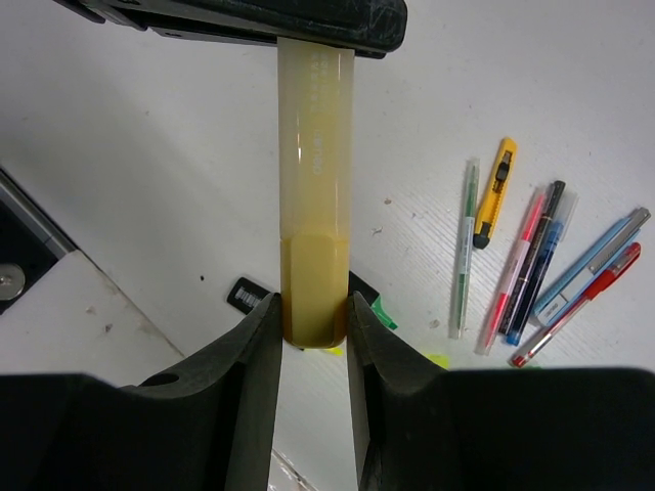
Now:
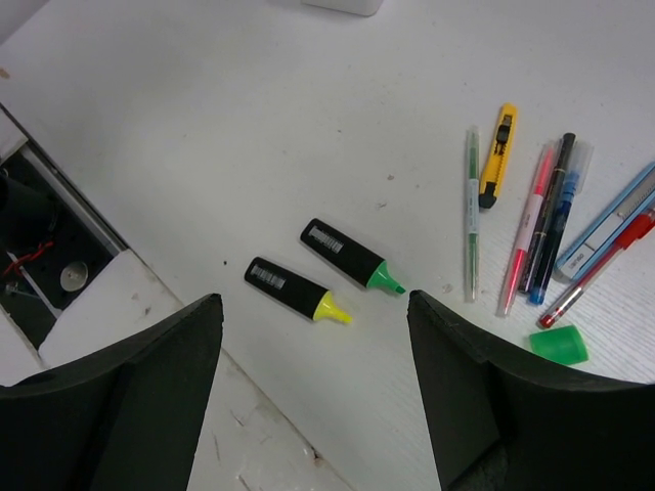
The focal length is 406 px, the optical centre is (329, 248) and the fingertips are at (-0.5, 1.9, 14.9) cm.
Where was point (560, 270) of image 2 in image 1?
[537, 317]
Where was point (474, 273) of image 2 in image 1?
[462, 313]
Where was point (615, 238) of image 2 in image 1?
[584, 290]
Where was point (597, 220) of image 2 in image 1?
[571, 270]
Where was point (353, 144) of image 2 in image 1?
[350, 157]
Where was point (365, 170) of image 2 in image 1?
[362, 189]
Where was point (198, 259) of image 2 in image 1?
[169, 271]
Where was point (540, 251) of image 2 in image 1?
[522, 296]
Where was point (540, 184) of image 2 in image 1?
[529, 230]
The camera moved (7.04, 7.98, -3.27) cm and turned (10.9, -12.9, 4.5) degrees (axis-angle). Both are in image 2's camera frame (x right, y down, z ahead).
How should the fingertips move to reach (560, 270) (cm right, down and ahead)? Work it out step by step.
Same point in image 1: (537, 317)
Lens distortion: small
Corrected for the turn = (537, 317) rotated by (-10.9, 12.9, -4.5) degrees = (696, 395)
Shift in x = 696 - 560 = 136 px
Pixels from centre = 696 - 329 = 367 px
Depth = (focal length * move right - pixels from centre * move ahead) / shift = (406 * 7.04 - 367 * (-3.27)) / 136 = (2858.24 - (-1200.09)) / 136 = 4058.33 / 136 = 29.8 cm
Right of the camera ≈ 17.1 cm
Down from the camera ≈ 1.7 cm
From the fingertips = (right, down, depth) - fingertips = (17.1, 1.7, 29.8) - (-0.5, 1.9, 14.9) = (17.6, -0.2, 14.9) cm
Between the fingers? no
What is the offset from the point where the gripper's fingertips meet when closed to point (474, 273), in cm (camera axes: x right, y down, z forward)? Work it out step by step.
Same point in image 1: (462, 313)
Lens distortion: small
Corrected for the turn = (462, 313) rotated by (-10.9, 12.9, -4.5) degrees = (593, 392)
Shift in x = 593 - 474 = 119 px
Pixels from centre = 593 - 329 = 264 px
Depth = (focal length * move right - pixels from centre * move ahead) / shift = (406 * 7.04 - 264 * (-3.27)) / 119 = (2858.24 - (-863.28)) / 119 = 3721.52 / 119 = 31.3 cm
Right of the camera = (x - centre x) * depth / focal length = (474 - 329) * 31.3 / 406 = 11.2 cm
Down from the camera = (y - centre y) * depth / focal length = (273 - 248) * 31.3 / 406 = 1.9 cm
From the fingertips = (right, down, depth) - fingertips = (11.2, 1.9, 31.3) - (-0.5, 1.9, 14.9) = (11.7, 0.0, 16.4) cm
Between the fingers? no
